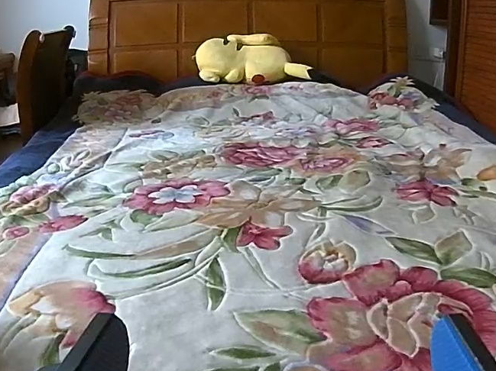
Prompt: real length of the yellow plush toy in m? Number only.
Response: 0.4

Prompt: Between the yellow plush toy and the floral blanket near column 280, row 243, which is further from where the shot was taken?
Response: yellow plush toy

